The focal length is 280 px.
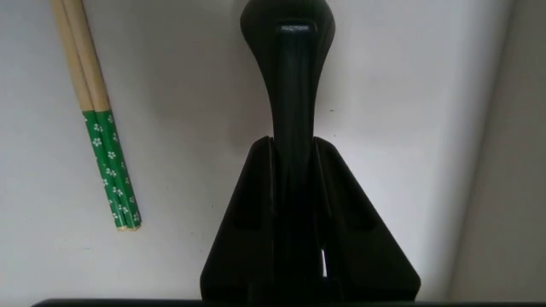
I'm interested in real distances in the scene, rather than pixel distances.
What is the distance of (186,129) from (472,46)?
18.7 cm

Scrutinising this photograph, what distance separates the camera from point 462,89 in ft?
0.571

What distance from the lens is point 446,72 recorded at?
171 millimetres

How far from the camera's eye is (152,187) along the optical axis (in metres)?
0.199

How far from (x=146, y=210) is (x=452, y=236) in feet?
0.762

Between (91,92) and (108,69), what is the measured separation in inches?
0.70

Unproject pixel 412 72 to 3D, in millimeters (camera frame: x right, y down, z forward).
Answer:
(87, -50, 170)

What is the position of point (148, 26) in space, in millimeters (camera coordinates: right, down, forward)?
(-72, -75, 161)

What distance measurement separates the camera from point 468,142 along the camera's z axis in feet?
0.604

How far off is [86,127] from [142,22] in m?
0.076

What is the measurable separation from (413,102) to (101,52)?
0.645ft

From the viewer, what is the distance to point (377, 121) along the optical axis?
0.600ft

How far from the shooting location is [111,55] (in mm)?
167

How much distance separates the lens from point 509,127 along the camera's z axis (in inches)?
6.45

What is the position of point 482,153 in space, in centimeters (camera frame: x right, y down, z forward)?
(14.0, 0.0, 18.2)

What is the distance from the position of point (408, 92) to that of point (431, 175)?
0.213ft

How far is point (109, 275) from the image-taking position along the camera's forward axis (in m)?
0.203

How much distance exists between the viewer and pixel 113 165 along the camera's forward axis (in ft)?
0.594
